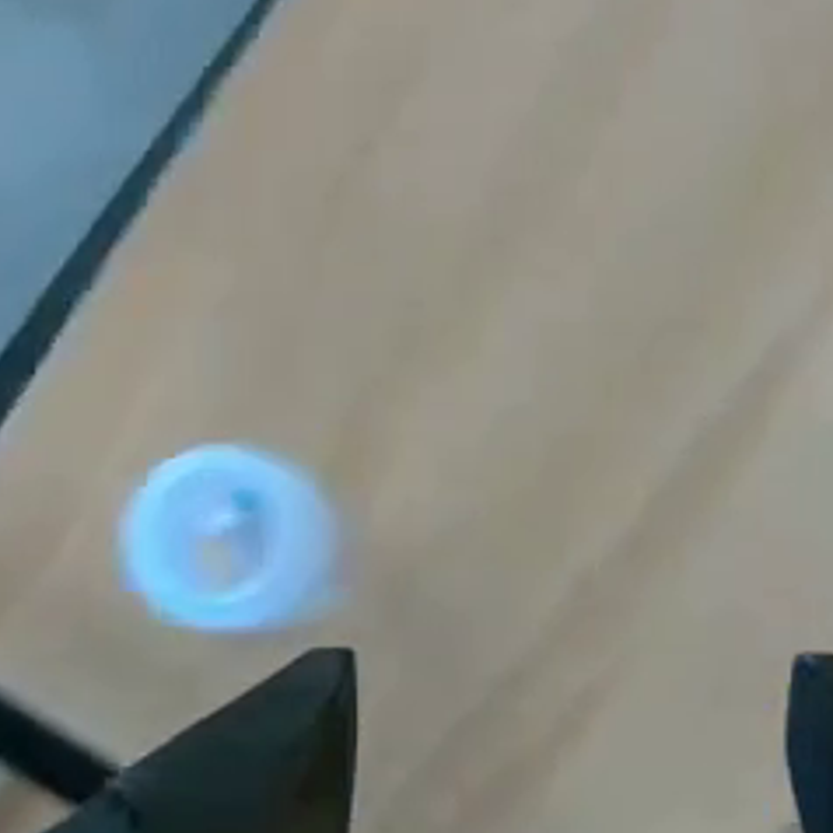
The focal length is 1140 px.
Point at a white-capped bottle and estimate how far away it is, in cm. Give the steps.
Location: (229, 537)
Endpoints: (227, 446), (227, 631)
Size in the image = 631 − 446 = 185 px
Physical size ≈ 3.3 cm
Distance from the camera = focal length × physical size ÷ size in the image = 1140 × 3.3 ÷ 185 = 20.3 cm
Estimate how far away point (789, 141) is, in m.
0.259
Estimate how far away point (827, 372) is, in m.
0.254
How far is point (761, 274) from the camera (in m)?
0.256
